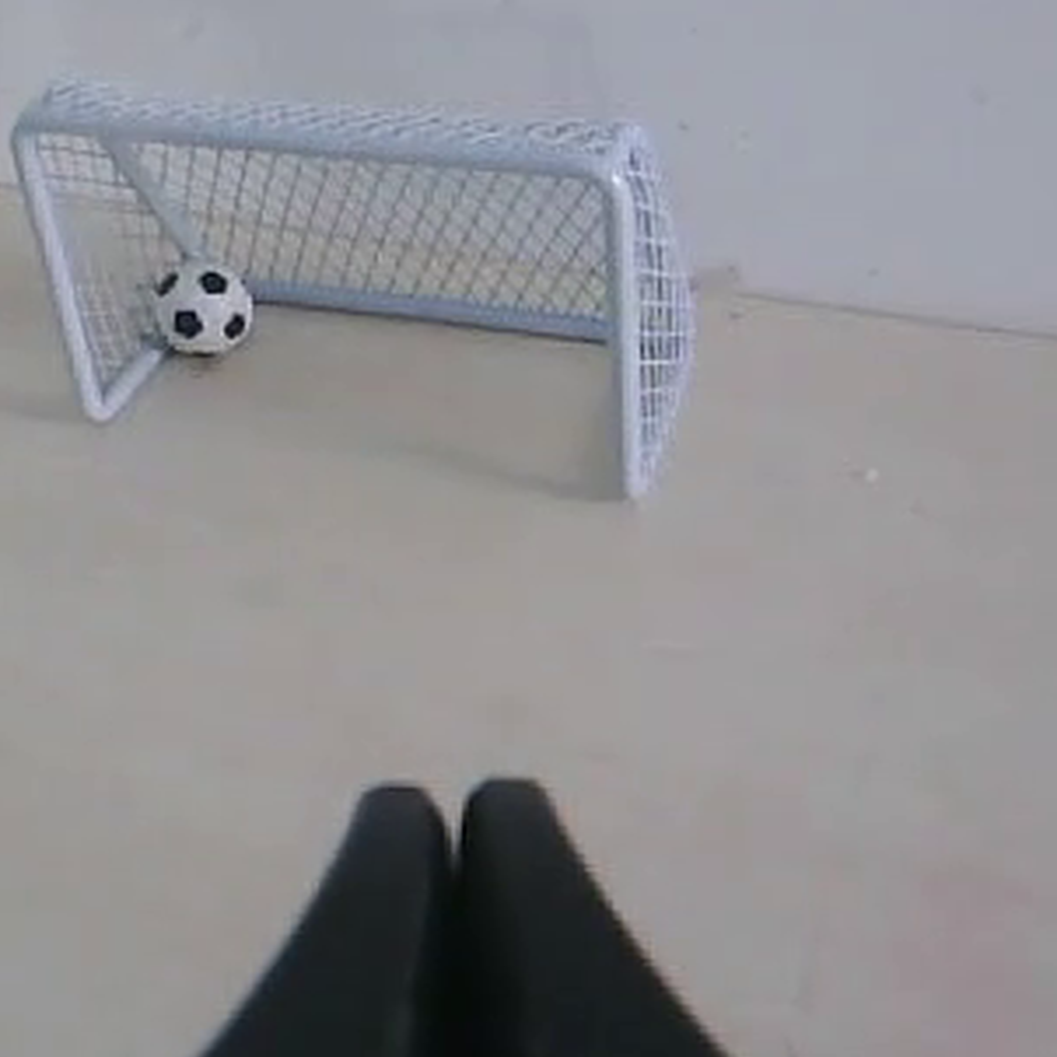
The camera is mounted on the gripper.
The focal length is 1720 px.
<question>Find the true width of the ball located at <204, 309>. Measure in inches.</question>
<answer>1.4</answer>
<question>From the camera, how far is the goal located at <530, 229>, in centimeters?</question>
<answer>61.1</answer>
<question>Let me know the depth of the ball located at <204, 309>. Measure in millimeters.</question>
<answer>630</answer>
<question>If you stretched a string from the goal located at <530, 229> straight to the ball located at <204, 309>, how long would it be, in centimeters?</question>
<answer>12.3</answer>
